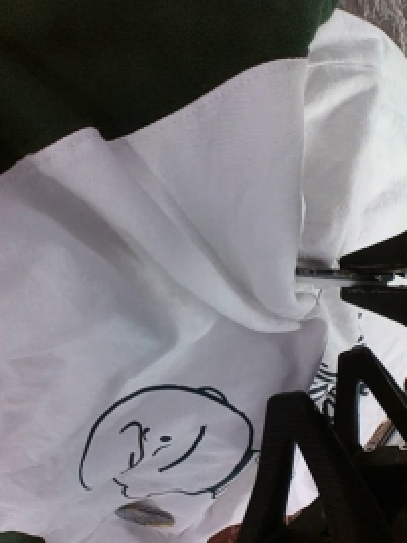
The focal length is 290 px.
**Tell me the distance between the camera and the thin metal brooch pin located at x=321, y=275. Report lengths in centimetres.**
Its depth is about 9.7 cm.

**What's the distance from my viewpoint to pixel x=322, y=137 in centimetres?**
That's 12.2 cm.

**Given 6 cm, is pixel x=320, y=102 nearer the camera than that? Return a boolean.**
false

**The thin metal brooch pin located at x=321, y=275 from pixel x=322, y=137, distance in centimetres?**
That's roughly 7.4 cm.

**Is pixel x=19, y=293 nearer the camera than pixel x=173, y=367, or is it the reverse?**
Pixel x=19, y=293 is nearer.

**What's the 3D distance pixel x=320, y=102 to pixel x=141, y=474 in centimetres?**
It comes to 22.8 cm.

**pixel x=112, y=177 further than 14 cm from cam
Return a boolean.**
false

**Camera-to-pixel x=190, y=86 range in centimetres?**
It's roughly 8.7 cm from the lens.

